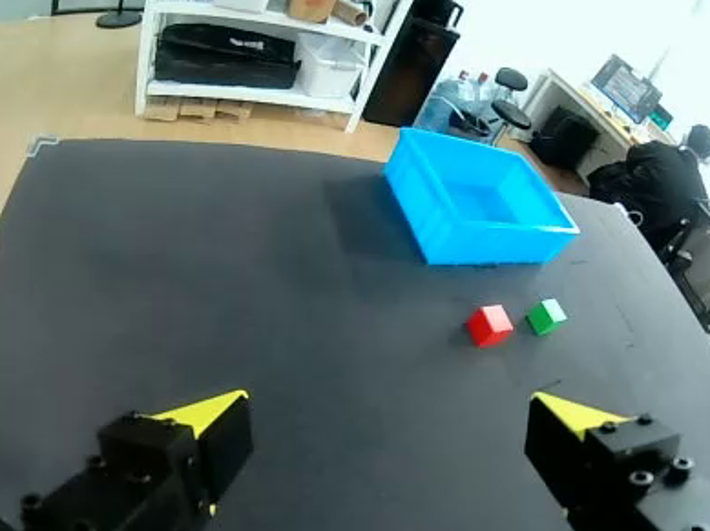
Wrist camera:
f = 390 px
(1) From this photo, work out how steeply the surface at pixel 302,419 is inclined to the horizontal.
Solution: 0 deg
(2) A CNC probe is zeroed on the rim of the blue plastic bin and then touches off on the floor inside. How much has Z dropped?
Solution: 66 mm
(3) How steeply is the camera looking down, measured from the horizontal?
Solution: 45 deg
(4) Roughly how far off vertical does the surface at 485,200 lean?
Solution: 87 deg
